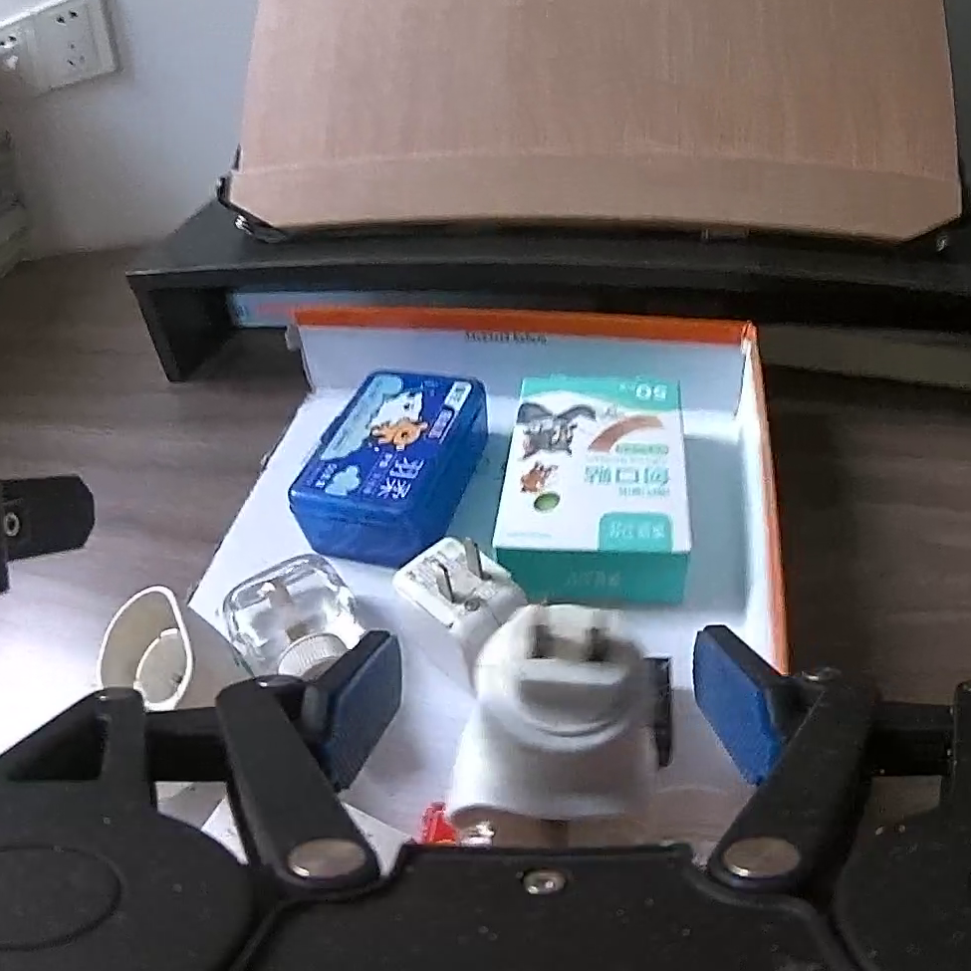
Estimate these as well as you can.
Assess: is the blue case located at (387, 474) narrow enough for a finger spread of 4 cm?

no

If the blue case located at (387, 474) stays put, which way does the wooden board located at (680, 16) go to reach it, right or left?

left

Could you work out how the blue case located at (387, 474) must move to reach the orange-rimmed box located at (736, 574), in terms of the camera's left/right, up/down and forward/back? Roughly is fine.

right by 13 cm, down by 4 cm, back by 1 cm

